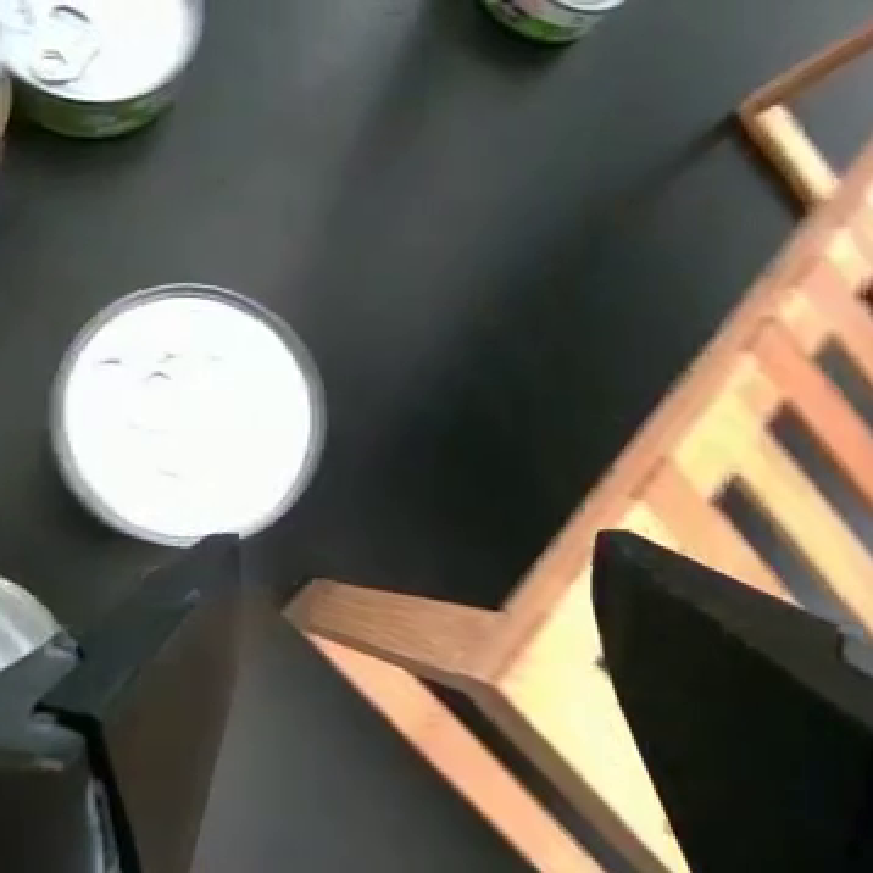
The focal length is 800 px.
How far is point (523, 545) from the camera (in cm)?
36.8
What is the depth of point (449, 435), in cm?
36.1
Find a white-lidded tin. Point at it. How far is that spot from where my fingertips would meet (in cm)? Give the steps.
Where the fingertips would meet: at (409, 574), depth ≈ 10.9 cm
White-lidded tin: at (186, 406), depth ≈ 26.0 cm
Forward = object depth - fingertip depth = 26.0 - 10.9 = 15.1 cm
Right of the fingertips ≈ -5.8 cm
Down from the fingertips ≈ -2.9 cm
Total distance = √(forward² + right² + down²) = √(15.1² + (-5.8)² + (-2.9)²) = 16.4 cm
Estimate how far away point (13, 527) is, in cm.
29.5
